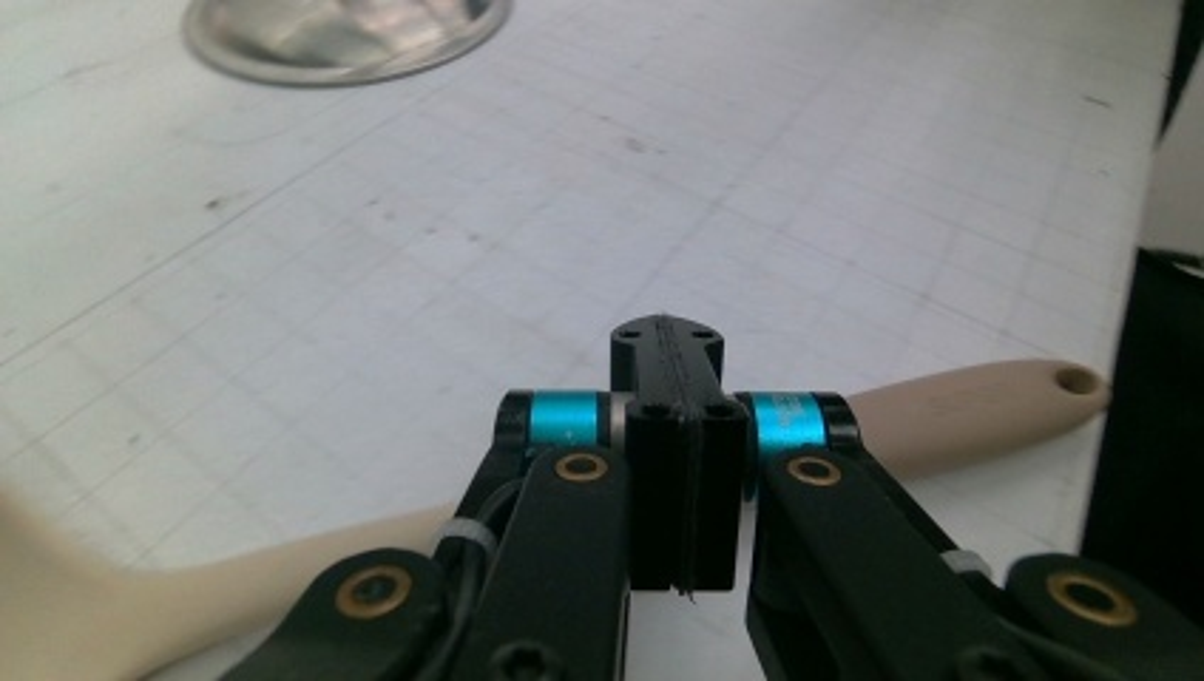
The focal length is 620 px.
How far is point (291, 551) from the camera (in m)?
0.126
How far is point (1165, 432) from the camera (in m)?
0.256
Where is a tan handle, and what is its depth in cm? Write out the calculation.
Position in the image: (941, 421)
Edges: (971, 368), (993, 456)
Apparent size = sqrt((993 - 971)^2 + (456 - 368)^2) = 91 px
Physical size: about 2.3 cm
Depth = focal length * physical size / apparent size = 620 * 2.3 / 91 = 15.7 cm
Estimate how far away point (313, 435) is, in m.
0.151
